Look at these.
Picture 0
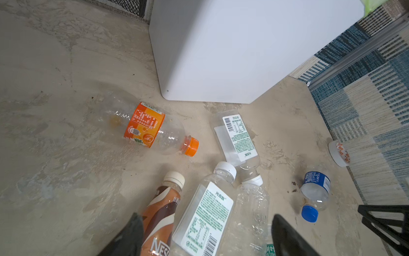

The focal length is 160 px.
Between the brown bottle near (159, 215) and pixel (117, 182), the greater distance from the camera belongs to pixel (117, 182).
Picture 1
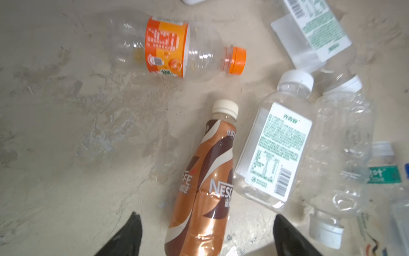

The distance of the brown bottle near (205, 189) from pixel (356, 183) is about 0.160 m.
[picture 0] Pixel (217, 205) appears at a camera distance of 0.259 m.
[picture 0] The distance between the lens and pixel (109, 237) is 0.213 m.
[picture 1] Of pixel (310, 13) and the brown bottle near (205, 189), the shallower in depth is the brown bottle near (205, 189).
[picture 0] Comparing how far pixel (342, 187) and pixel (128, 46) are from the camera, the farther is pixel (342, 187).
